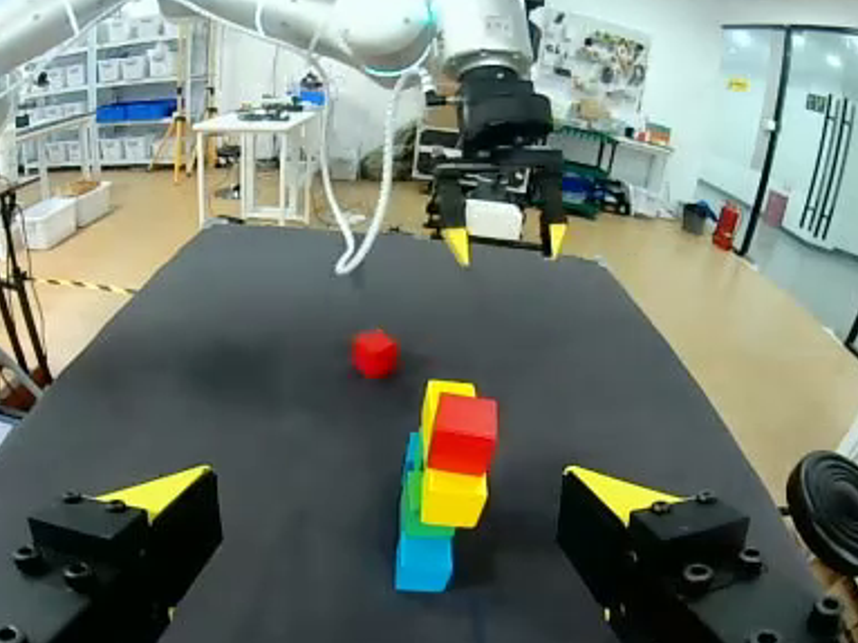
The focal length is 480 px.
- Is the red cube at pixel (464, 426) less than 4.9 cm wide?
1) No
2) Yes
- 2
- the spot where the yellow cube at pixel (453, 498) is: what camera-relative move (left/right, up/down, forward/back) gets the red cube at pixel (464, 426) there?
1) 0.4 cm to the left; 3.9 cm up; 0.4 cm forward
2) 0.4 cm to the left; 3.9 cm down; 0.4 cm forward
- 2
